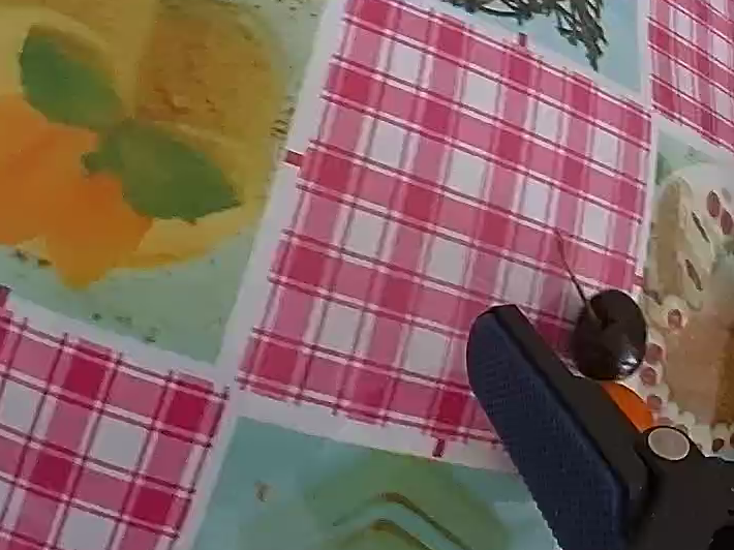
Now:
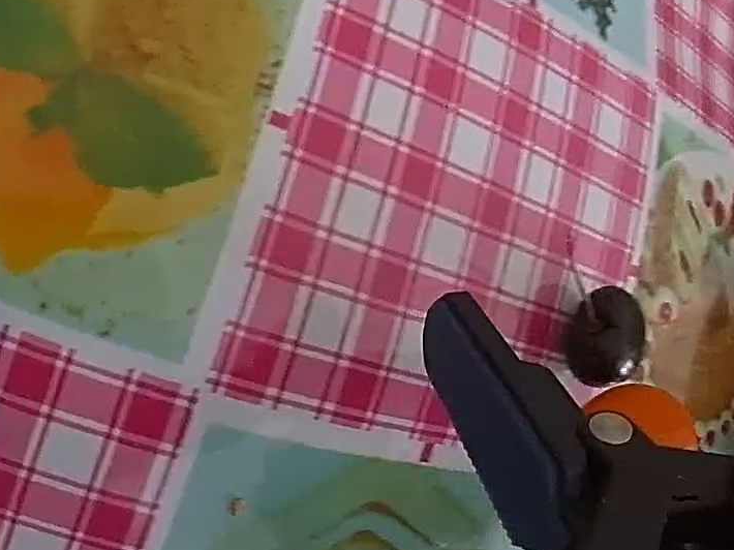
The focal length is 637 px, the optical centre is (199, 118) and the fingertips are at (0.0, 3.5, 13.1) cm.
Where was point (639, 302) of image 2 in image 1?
[644, 308]
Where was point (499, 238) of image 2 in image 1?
[500, 254]
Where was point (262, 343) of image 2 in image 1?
[283, 347]
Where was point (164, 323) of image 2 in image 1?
[199, 330]
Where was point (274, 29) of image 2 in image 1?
[286, 82]
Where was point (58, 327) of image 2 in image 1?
[109, 334]
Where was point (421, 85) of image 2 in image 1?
[418, 123]
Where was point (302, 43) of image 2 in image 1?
[311, 93]
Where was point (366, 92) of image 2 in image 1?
[369, 131]
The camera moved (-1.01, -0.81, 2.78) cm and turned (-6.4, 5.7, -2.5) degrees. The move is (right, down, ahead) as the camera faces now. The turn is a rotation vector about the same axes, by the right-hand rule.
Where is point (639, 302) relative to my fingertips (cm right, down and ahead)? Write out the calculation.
Match in image 1: (644, 308)
Lens distortion: significant, but it mostly cancels in the depth
Corrected for the turn = (644, 308) rotated by (6.4, -5.7, 2.5) degrees = (539, 240)
Disparity in x = 539 - 639 = -100 px
Pixels from centre = 539 - 199 = 340 px
Depth = (focal length · move right - pixels from centre · move ahead) / disparity = (637 · (-1.01) - 340 · 2.78) / (-100) = (-643.37 - 945.2) / (-100) = -1588.57 / (-100) = 15.9 cm
Right of the camera ≈ 13.8 cm
Down from the camera ≈ 5.7 cm
Offset = (right, down, depth) - fingertips = (13.8, 5.7, 15.9) - (0.0, 3.5, 13.1) = (13.8, 2.2, 2.8) cm
Between the fingers? no
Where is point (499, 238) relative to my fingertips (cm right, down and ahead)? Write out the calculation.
Match in image 1: (500, 254)
Lens distortion: significant, but it mostly cancels in the depth
Corrected for the turn = (500, 254) rotated by (6.4, -5.7, 2.5) degrees = (417, 188)
Disparity in x = 417 - 499 = -82 px
Pixels from centre = 417 - 199 = 218 px
Depth = (focal length · move right - pixels from centre · move ahead) / disparity = (637 · (-1.01) - 218 · 2.78) / (-82) = (-643.37 - 606.04) / (-82) = -1249.41 / (-82) = 15.2 cm
Right of the camera ≈ 7.9 cm
Down from the camera ≈ 3.1 cm
Offset = (right, down, depth) - fingertips = (7.9, 3.1, 15.2) - (0.0, 3.5, 13.1) = (7.9, -0.4, 2.1) cm
Between the fingers? no
